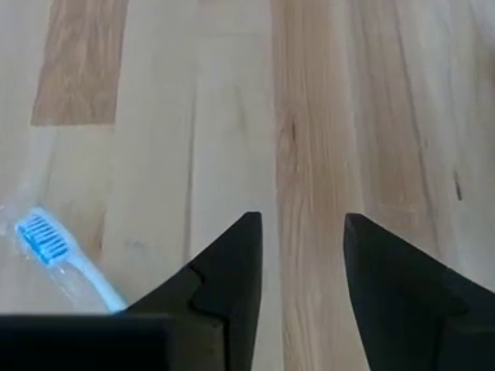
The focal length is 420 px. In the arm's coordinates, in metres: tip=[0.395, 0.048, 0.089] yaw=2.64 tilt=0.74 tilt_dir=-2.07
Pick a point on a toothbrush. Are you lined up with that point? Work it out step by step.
Toothbrush: pixel (47, 238)
Spot straight below the gripper: (285, 275)
Gap right in the image ≈ -0.110 m
Gap up in the image ≈ 0.014 m
Image right, in the arm's axes = (cos(yaw), sin(yaw)) = (cos(2.64), sin(2.64)) = (-0.877, 0.481)
Image up, in the arm's axes = (-sin(yaw), cos(yaw)) = (-0.481, -0.877)
Move = gap right * image right + gap up * image up = -0.110 * (-0.877, 0.481) + 0.014 * (-0.481, -0.877) = (0.090, -0.065) m
Goal = tip + move = (0.395, 0.048) + (0.090, -0.065) = (0.485, -0.017) m
Distance to move = sqrt(0.090^2 + (-0.065)^2) = 0.111 m
Lined up (within 0.02 m)? 0.111 >= 0.02, so no
